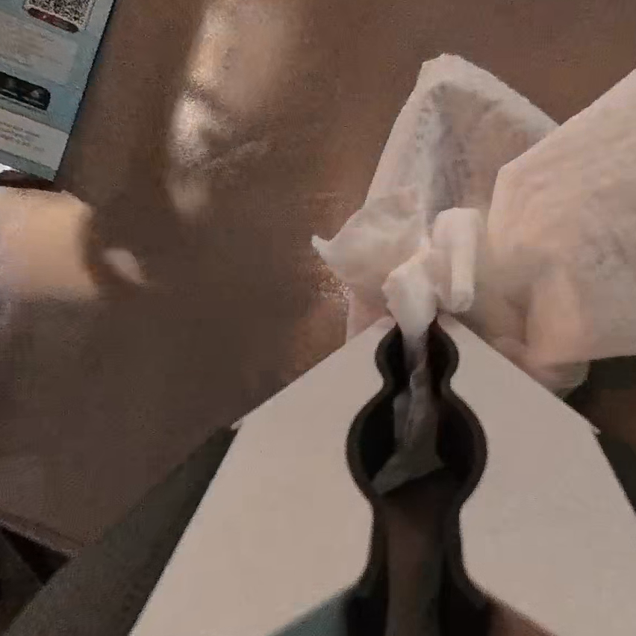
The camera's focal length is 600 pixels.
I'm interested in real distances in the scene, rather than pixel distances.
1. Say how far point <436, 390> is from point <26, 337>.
Around 0.215 m
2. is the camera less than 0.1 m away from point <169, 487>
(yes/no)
Yes
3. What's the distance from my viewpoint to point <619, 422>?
Around 0.117 m
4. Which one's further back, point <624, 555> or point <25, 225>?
Point <25, 225>
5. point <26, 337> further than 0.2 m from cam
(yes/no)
Yes
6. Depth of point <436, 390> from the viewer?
Around 0.126 m
